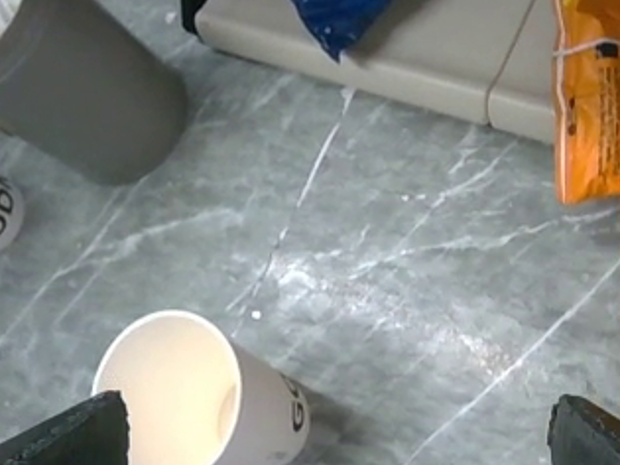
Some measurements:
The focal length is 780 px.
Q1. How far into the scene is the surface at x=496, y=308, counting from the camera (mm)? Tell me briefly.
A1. About 439 millimetres.

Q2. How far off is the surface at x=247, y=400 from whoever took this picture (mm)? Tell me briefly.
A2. Its depth is about 370 millimetres.

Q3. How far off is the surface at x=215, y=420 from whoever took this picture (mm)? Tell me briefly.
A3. It's about 439 millimetres away.

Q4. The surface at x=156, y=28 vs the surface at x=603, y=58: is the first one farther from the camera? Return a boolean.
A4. true

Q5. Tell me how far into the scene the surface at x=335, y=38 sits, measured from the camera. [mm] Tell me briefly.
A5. The surface at x=335, y=38 sits about 481 millimetres away.

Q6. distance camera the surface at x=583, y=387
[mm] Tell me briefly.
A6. It's 404 millimetres away.

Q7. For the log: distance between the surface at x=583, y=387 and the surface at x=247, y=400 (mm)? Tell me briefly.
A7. Somewhere around 181 millimetres.

